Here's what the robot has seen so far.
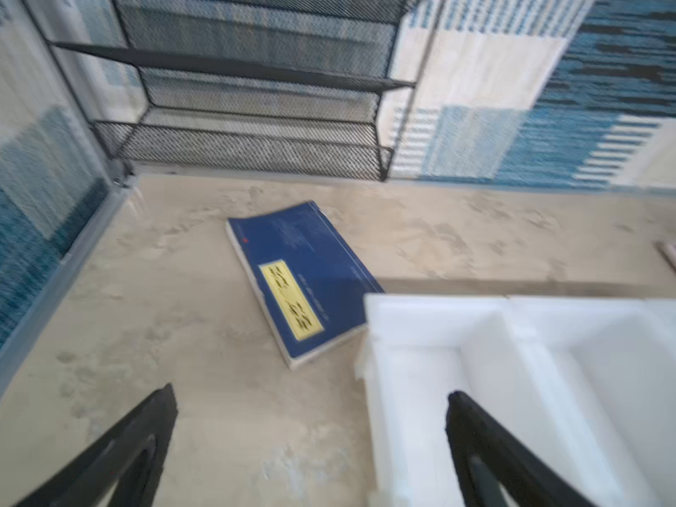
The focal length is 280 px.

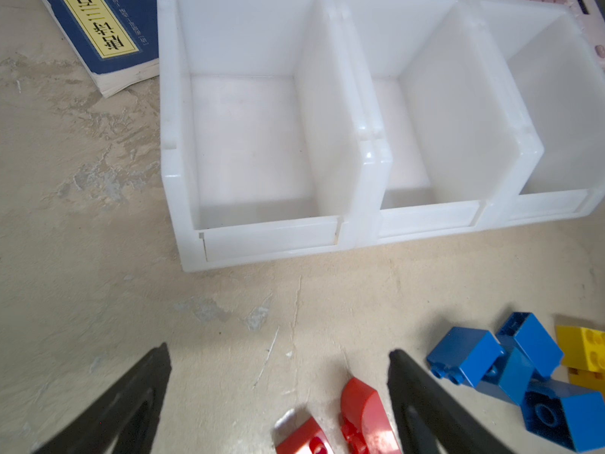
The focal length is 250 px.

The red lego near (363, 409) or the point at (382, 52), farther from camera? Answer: the point at (382, 52)
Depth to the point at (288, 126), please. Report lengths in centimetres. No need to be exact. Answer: roughly 23 cm
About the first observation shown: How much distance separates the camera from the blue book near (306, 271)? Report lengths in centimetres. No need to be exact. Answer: roughly 32 cm
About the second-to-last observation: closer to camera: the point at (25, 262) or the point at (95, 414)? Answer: the point at (95, 414)
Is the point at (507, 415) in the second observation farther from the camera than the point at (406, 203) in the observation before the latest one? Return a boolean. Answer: false
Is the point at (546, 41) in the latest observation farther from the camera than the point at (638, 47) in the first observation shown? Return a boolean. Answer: false
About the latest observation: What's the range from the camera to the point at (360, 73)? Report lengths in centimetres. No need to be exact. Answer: roughly 17 cm
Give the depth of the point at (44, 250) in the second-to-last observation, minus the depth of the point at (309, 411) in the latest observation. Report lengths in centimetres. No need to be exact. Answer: 14 cm
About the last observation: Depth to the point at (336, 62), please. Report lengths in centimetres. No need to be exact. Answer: roughly 17 cm
